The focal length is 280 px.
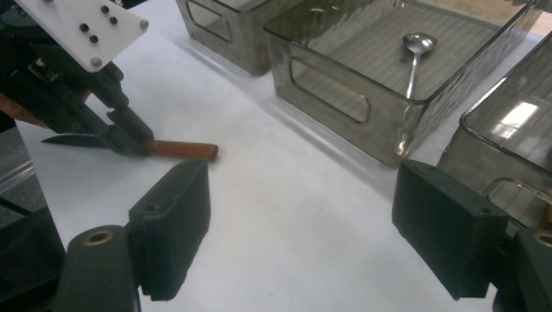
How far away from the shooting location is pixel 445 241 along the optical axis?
0.074m

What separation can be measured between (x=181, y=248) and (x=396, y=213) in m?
0.069

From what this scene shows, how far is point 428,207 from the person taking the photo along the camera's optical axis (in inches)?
3.15

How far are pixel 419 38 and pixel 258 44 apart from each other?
187 millimetres

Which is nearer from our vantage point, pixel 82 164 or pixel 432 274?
pixel 432 274

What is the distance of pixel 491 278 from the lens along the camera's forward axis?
6.7 centimetres

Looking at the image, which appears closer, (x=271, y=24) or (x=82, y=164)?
(x=271, y=24)

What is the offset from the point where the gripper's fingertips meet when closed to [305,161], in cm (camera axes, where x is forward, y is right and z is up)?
(13.8, 1.7, 0.2)

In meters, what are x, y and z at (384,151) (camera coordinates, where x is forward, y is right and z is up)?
(0.224, 0.087, 0.004)

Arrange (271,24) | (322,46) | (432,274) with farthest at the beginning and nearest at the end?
(322,46) → (271,24) → (432,274)

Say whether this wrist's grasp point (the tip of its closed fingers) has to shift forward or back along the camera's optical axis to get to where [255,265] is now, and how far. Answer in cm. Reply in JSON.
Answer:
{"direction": "forward", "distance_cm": 8.9}

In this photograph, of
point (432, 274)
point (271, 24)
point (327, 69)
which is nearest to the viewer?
point (432, 274)

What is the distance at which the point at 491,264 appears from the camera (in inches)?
2.62

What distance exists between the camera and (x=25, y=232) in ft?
0.935

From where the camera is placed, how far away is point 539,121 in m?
0.245

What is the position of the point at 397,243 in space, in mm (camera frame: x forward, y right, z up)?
(199, 86, -62)

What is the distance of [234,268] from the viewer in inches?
7.95

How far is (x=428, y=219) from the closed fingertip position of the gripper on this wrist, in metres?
0.049

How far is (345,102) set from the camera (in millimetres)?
284

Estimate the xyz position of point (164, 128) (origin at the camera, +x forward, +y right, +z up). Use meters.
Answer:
(0.294, -0.115, 0.029)

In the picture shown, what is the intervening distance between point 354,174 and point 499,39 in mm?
150

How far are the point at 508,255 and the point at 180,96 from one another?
1.041 ft

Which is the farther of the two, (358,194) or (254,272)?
(358,194)

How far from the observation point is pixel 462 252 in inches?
2.70

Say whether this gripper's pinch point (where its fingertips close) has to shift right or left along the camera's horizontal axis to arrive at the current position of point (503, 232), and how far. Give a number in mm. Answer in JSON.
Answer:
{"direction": "right", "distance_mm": 44}

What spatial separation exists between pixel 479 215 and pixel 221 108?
268 mm
